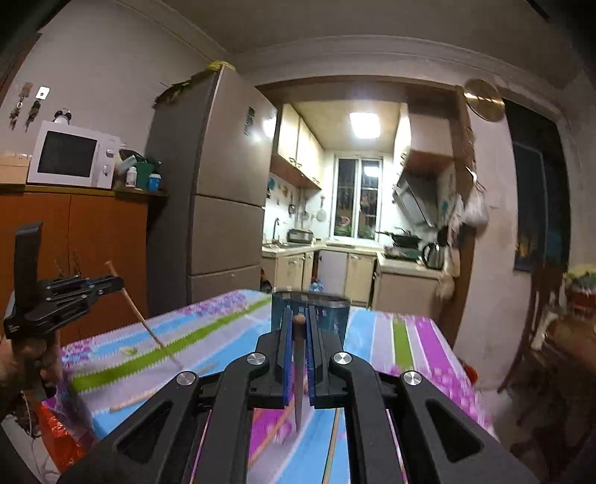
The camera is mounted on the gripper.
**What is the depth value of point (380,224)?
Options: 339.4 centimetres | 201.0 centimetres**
339.4 centimetres

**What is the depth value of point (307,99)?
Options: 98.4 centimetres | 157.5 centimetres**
157.5 centimetres

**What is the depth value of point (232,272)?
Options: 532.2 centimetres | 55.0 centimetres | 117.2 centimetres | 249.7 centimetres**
117.2 centimetres

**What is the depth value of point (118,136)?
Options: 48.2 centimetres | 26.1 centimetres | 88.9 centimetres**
88.9 centimetres

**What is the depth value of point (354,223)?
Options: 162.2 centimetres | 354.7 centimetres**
354.7 centimetres

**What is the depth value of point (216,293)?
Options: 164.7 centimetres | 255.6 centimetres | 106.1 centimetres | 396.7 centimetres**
106.1 centimetres

